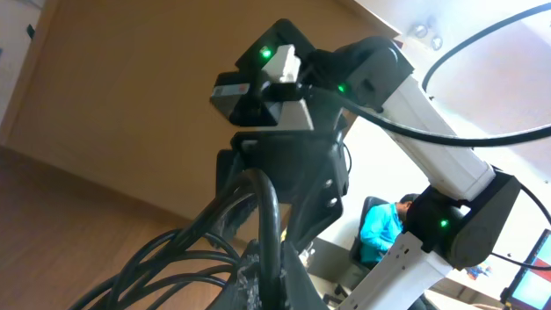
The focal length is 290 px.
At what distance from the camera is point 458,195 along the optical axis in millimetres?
357

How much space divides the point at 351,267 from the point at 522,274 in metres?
1.98

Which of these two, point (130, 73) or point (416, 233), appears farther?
point (130, 73)

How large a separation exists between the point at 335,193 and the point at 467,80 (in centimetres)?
296.9

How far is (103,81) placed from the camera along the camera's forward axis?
2.506 feet

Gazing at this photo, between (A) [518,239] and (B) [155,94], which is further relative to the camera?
(A) [518,239]

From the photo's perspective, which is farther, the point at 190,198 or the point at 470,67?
the point at 470,67

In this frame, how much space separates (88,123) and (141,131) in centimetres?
14.2

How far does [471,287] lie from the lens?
275.7cm

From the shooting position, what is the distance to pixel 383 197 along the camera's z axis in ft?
9.20

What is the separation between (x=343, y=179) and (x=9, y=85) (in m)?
0.88

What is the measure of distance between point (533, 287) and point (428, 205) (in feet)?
4.12

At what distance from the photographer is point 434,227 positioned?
376mm

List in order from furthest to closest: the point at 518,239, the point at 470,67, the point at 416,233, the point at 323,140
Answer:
the point at 518,239, the point at 470,67, the point at 416,233, the point at 323,140

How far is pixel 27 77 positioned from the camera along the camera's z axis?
73.6 cm

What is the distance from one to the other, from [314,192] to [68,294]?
0.49 m

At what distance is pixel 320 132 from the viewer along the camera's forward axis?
220 mm

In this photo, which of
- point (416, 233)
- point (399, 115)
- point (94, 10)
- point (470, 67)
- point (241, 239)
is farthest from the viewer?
point (470, 67)

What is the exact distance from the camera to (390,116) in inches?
12.32

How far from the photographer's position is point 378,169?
2728 millimetres

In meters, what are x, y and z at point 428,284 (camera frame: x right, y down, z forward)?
(0.210, 0.177, 0.388)

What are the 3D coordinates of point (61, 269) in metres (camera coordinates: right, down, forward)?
(-0.375, 0.201, 0.496)

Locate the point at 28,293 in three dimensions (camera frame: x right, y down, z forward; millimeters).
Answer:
(-375, 211, 429)
